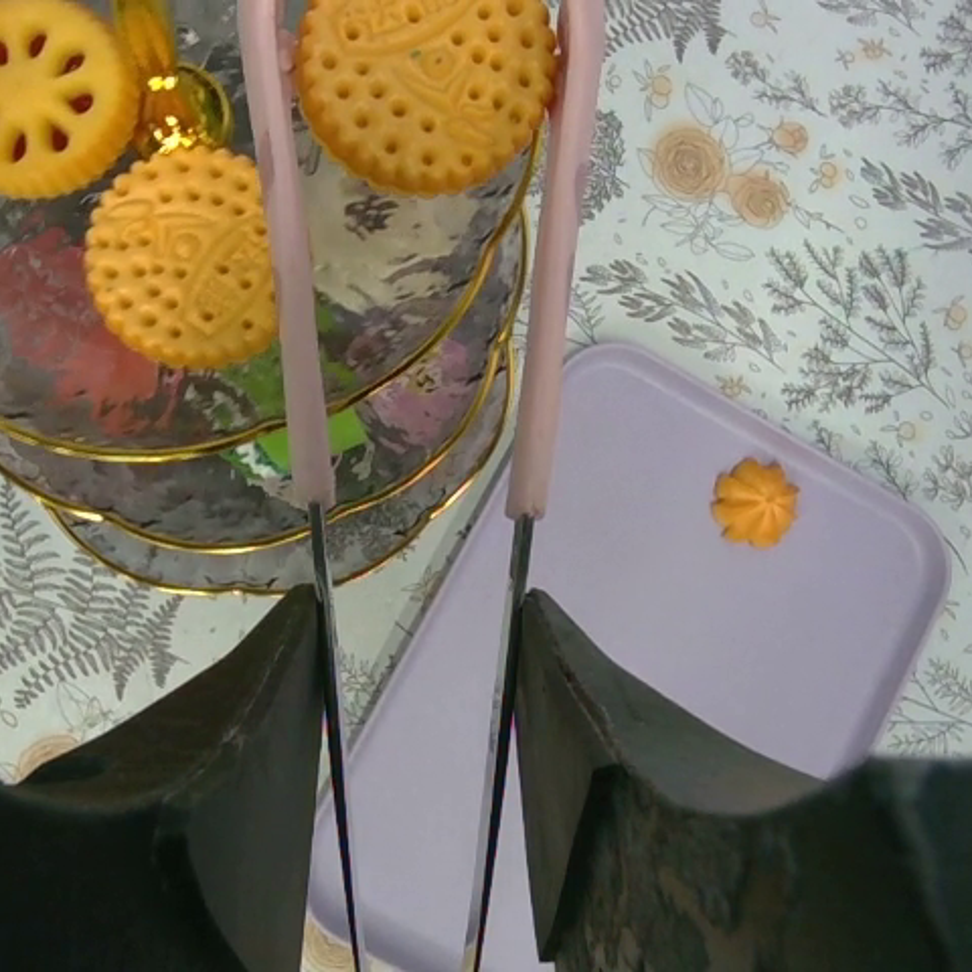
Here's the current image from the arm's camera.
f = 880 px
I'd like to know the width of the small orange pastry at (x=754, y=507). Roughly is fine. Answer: Approx. 4 centimeters.
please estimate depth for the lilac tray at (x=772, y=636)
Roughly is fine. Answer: Approx. 43 centimeters.
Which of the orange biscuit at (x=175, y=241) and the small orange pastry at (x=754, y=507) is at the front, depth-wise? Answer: The orange biscuit.
